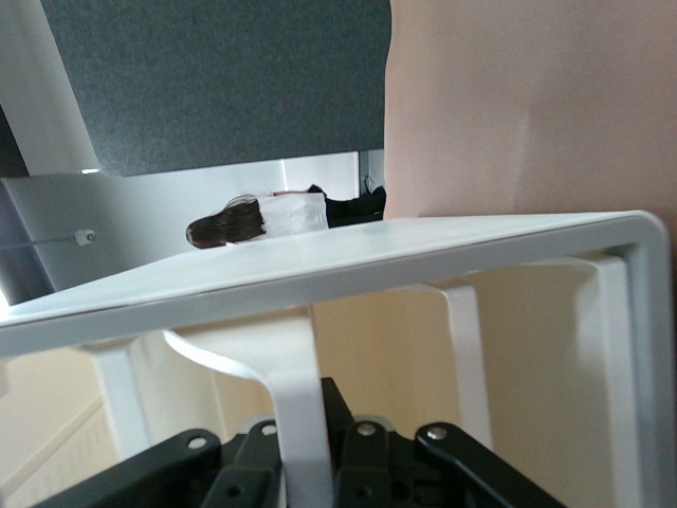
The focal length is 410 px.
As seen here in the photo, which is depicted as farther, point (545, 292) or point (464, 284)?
point (545, 292)

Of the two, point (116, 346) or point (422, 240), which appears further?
point (422, 240)

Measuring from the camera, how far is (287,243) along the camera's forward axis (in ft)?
1.054

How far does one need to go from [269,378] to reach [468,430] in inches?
3.92

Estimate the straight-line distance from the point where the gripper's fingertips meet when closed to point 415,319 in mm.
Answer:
70

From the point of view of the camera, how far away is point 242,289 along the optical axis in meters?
0.147

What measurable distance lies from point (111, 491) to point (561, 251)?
16.3cm

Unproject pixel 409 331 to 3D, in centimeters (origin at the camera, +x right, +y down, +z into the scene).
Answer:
(3.6, 3.9, 21.8)

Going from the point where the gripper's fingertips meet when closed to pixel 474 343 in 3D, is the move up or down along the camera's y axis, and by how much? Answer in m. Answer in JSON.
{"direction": "up", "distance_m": 0.028}

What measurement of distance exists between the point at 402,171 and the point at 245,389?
36.7 centimetres

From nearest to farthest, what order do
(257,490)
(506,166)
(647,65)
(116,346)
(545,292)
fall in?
(257,490) → (116,346) → (647,65) → (545,292) → (506,166)

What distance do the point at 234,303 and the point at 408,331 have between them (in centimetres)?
10.7

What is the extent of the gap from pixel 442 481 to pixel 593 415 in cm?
13.8

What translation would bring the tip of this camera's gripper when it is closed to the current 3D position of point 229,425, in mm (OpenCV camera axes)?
(-57, 38, 80)

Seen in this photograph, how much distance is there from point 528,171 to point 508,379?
0.133 meters

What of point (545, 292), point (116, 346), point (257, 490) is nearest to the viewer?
point (257, 490)

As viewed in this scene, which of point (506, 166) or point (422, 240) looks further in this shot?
point (506, 166)

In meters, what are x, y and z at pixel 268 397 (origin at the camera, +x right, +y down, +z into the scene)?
(-0.043, 0.080, 0.236)

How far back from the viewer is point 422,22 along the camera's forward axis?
15.83 inches

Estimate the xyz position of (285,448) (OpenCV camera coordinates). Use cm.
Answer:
(-1.5, 5.0, 10.8)

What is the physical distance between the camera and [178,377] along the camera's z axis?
186 mm

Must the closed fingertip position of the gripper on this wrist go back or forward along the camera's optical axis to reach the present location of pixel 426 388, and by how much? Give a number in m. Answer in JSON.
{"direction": "forward", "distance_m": 0.039}

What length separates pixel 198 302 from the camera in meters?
0.146

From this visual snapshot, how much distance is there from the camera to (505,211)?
0.981 ft

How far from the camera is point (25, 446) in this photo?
180 millimetres

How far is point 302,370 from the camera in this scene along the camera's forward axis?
0.111 meters

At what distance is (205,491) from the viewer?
10.7 centimetres
